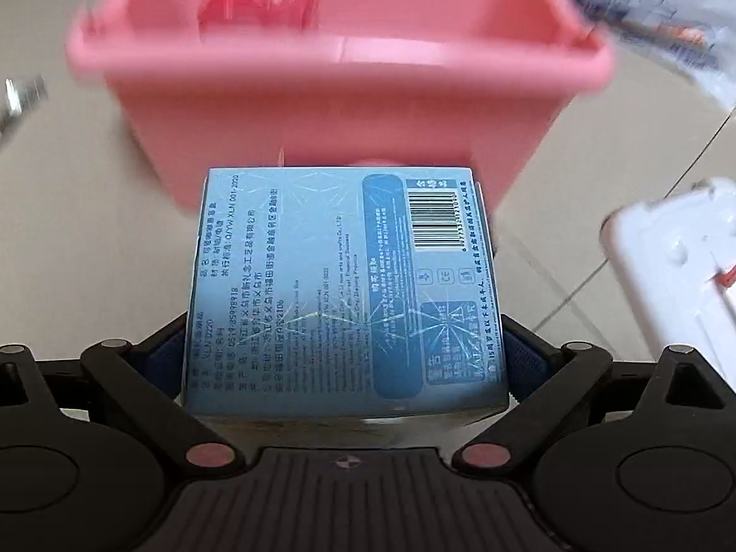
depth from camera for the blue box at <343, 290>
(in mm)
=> About 124 mm.
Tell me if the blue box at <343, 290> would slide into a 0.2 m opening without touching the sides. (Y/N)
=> Y.
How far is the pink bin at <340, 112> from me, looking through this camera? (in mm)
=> About 233 mm.
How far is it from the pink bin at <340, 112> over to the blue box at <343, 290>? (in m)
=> About 0.129 m.
